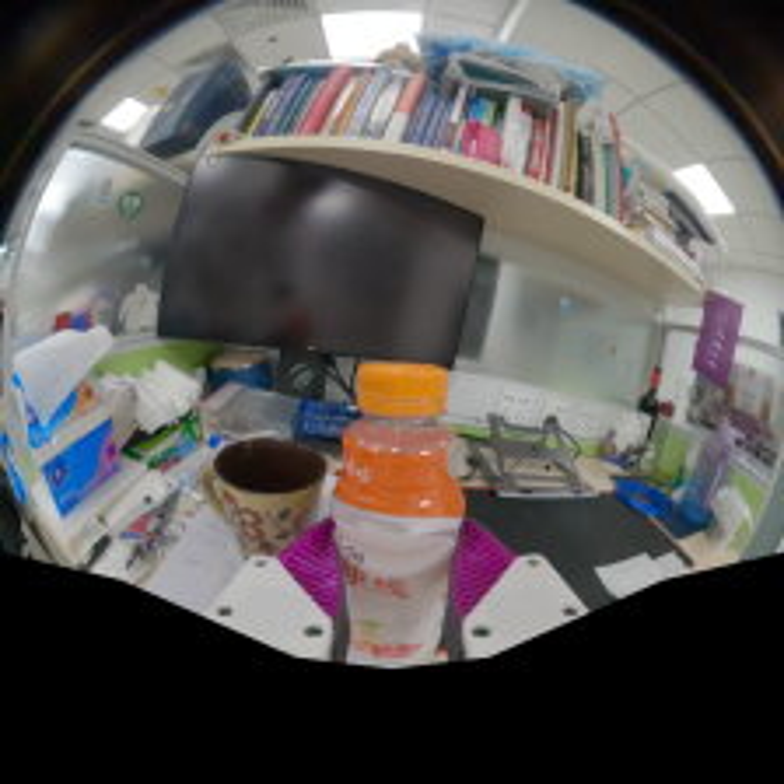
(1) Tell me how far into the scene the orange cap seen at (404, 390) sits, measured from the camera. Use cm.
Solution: Approx. 10.5 centimetres
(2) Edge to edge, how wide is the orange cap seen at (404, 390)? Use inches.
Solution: Approx. 0.7 inches
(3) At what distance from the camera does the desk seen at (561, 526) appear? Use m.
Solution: Approx. 0.373 metres
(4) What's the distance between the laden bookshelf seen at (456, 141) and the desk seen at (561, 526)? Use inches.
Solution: Approx. 25.2 inches
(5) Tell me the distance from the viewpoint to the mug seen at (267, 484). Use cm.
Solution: Approx. 25.5 centimetres
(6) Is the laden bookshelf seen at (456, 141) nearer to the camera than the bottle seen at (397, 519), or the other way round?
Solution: The bottle
